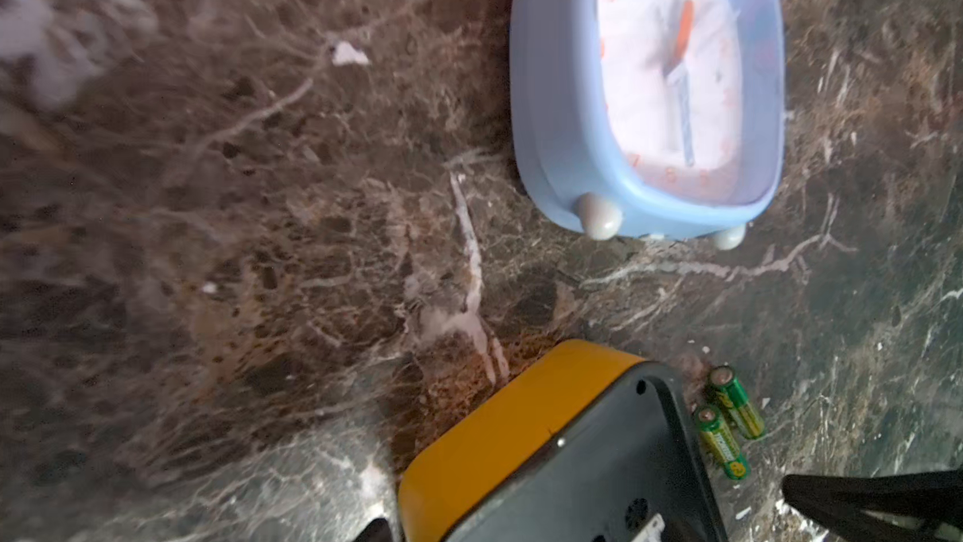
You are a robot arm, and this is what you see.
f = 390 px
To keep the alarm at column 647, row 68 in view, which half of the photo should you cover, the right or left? left
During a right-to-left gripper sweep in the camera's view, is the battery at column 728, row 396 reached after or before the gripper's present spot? before
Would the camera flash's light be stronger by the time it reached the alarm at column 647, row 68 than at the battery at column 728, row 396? yes
